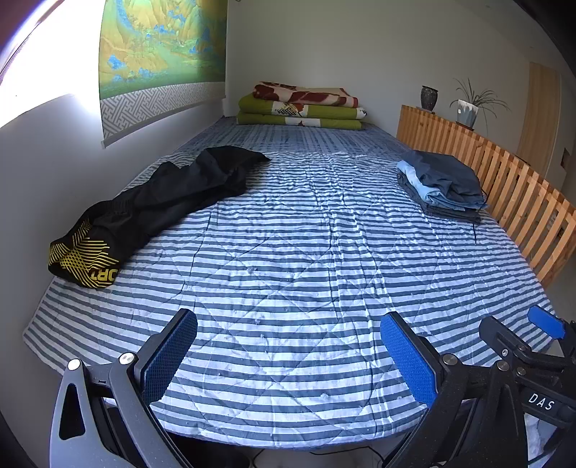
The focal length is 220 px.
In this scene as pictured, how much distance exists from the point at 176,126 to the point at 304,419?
1336mm

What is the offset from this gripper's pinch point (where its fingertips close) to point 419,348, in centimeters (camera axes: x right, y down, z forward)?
(5.3, 0.8, -5.8)

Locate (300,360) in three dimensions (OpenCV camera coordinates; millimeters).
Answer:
(15, 159, 273)

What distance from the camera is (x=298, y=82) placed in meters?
1.573

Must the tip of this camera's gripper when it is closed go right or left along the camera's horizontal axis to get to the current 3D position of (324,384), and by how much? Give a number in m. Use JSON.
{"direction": "right", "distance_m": 0.046}

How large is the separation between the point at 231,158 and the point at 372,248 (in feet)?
1.578

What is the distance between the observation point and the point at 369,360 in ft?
0.880

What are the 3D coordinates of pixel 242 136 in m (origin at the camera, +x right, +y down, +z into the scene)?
(-0.270, -0.607, 1.153)

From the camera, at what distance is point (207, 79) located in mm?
1174

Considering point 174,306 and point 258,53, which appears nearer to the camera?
point 174,306

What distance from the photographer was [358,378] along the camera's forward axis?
24.8 centimetres

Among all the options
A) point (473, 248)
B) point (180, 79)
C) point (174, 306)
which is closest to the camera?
point (174, 306)

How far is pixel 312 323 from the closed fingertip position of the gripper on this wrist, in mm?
209

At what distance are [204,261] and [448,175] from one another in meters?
0.673

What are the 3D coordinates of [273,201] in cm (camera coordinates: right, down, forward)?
(-4.1, -11.0, 57.9)

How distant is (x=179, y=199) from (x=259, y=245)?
0.848 ft

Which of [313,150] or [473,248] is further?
[313,150]

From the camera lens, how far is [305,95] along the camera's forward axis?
4.323 feet

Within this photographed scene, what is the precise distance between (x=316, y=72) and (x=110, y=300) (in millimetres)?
2051

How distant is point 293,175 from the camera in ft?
2.322

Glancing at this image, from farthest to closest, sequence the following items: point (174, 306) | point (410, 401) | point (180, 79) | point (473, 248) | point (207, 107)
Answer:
point (207, 107), point (180, 79), point (473, 248), point (174, 306), point (410, 401)

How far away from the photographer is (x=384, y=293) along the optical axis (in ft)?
1.196

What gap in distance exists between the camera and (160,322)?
30.4 cm

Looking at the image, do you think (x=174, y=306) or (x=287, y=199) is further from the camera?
(x=287, y=199)

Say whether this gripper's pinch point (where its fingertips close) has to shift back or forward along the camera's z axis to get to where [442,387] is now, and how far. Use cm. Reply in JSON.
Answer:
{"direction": "back", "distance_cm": 8.2}

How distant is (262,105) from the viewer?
135.5 centimetres

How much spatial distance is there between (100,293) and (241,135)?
1.110 m
